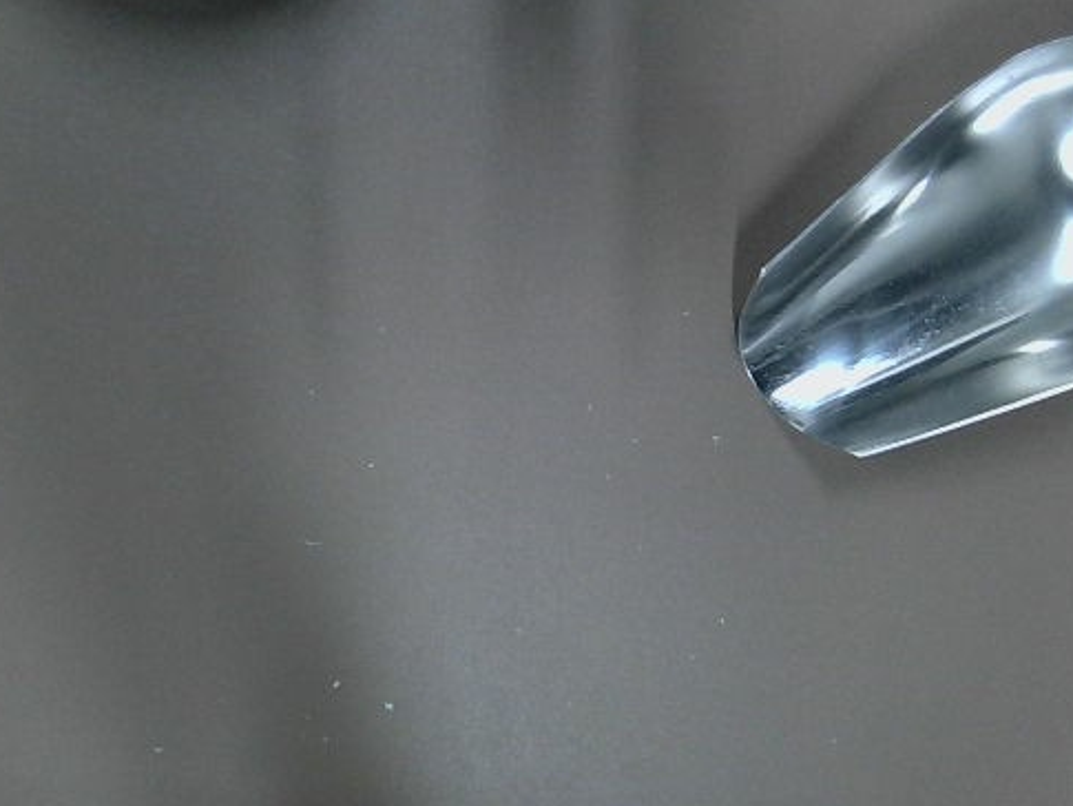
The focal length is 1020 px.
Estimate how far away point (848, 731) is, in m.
0.37
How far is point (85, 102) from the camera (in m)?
0.32
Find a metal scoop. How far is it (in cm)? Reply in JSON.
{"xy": [1018, 255], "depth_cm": 31.8}
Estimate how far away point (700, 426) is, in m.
0.34
